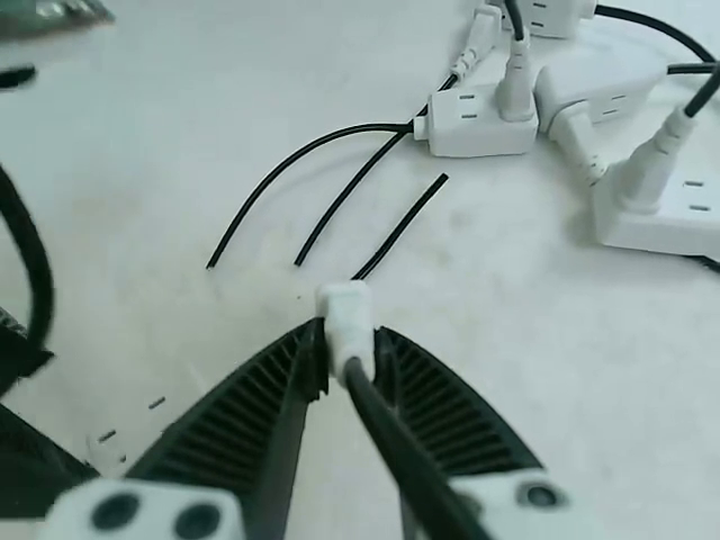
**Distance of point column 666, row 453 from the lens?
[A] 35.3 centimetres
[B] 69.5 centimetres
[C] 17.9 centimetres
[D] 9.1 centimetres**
C

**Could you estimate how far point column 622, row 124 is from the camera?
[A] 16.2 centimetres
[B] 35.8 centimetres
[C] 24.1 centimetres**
C

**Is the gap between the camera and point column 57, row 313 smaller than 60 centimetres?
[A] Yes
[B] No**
A

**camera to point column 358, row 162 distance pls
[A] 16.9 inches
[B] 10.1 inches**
B

